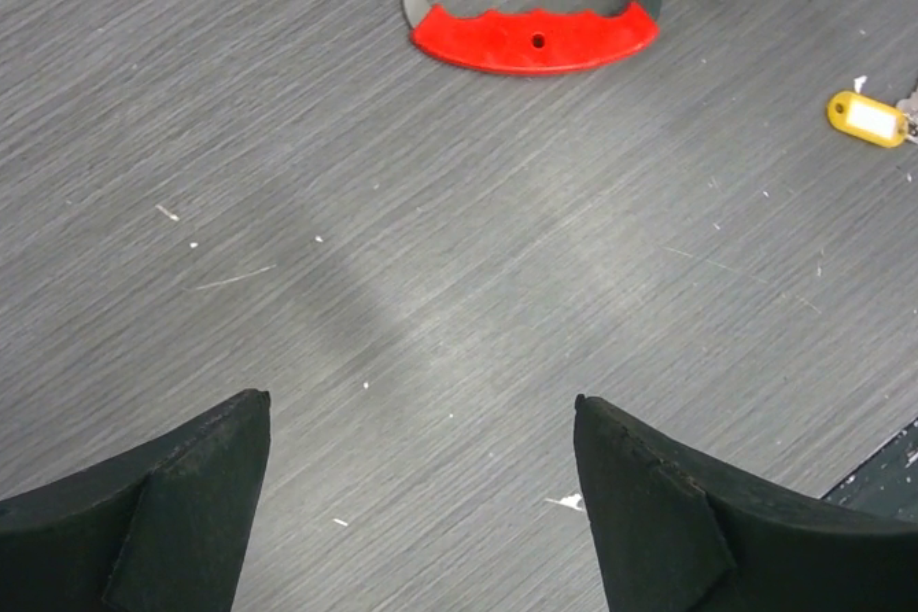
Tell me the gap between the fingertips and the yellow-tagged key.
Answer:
32.4cm
